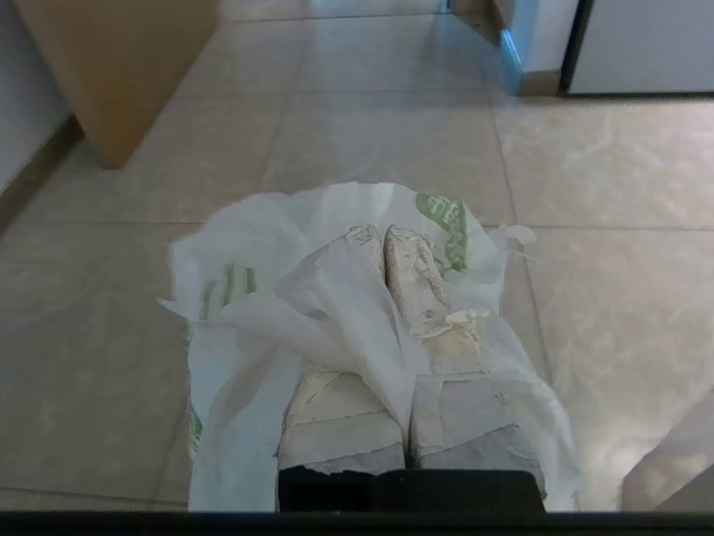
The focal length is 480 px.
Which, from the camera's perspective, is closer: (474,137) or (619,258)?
(619,258)

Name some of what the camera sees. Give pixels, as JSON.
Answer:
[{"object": "trash bag", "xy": [338, 298]}]

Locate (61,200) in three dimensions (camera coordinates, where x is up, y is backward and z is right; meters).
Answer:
(0.176, -1.208, -0.771)

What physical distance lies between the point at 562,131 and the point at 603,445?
34.16 inches

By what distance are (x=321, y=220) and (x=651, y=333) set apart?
815mm

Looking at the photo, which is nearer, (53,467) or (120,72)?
(53,467)

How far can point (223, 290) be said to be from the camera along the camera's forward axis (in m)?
0.225

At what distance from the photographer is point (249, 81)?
159.9 centimetres

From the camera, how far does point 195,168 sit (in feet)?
4.168

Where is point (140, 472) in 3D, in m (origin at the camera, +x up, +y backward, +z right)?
(-0.318, -0.726, -0.339)

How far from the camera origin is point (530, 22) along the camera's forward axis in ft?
4.416

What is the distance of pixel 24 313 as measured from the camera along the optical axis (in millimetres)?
954

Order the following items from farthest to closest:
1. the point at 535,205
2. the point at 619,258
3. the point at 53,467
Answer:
the point at 535,205, the point at 619,258, the point at 53,467

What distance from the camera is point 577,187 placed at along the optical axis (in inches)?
44.80

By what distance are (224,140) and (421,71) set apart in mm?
688

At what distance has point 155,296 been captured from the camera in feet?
3.172

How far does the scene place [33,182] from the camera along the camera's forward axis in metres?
1.221

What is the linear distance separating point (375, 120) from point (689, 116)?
0.846 meters
